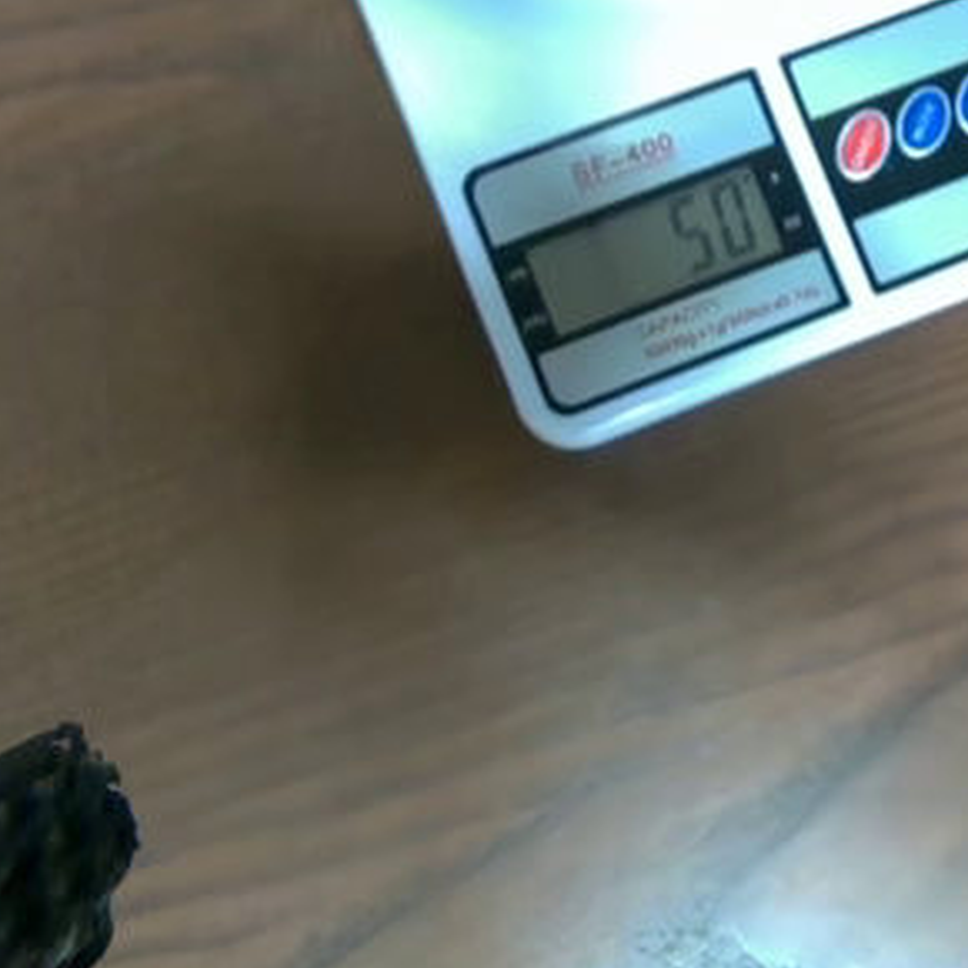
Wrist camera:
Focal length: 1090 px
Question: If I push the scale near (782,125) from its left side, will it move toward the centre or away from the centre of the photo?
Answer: Away from the centre

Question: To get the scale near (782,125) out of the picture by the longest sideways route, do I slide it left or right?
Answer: Left

